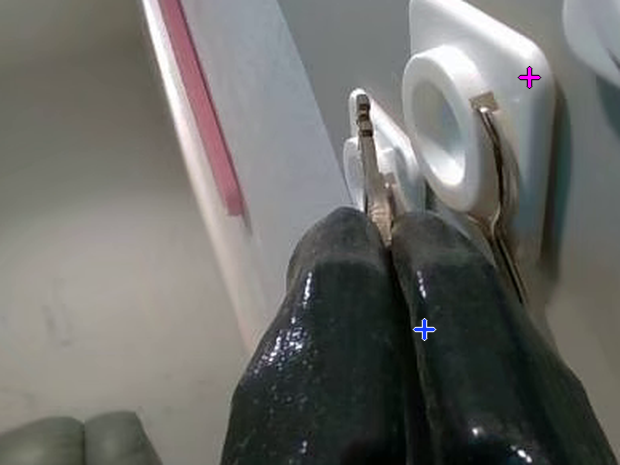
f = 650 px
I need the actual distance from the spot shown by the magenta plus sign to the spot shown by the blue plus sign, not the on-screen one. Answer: About 1.7 inches.
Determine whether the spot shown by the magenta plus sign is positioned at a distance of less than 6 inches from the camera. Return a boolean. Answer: True
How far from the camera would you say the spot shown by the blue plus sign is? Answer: About 2.7 inches.
